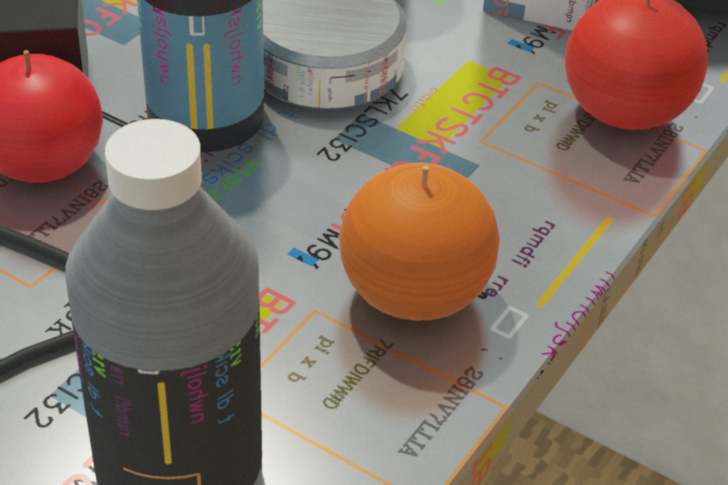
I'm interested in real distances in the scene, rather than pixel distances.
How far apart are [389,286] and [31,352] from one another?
15.6 cm

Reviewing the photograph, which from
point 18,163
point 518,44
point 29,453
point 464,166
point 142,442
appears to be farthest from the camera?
point 518,44

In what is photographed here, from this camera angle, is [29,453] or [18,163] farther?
[18,163]

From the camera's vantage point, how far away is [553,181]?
71.2cm

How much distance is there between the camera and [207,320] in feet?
1.53

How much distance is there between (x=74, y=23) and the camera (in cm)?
70.0

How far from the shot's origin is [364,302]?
0.64 meters

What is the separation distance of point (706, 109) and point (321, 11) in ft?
0.70

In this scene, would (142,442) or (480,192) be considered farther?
(480,192)

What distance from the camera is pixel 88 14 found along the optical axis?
2.640 feet

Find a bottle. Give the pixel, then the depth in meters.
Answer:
(167,321), 0.461 meters

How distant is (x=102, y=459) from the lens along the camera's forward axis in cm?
52.3

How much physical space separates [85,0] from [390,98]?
7.67 inches

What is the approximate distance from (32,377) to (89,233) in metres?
0.15

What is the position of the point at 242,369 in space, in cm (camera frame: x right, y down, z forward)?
(-4.3, 4.5, 49.6)

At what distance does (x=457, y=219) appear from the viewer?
59.8cm

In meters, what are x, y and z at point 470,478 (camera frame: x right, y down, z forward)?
(0.044, 0.098, 0.588)

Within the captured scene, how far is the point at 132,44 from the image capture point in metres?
0.79
